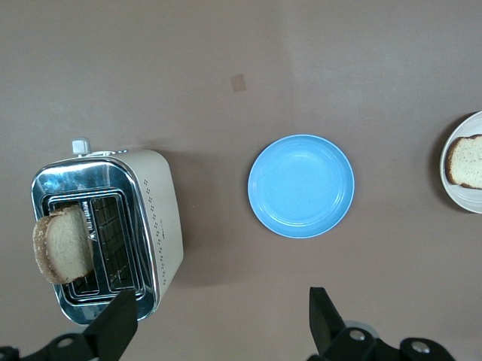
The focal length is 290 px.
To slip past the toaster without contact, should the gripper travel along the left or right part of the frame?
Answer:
right
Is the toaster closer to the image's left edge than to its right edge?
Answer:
yes
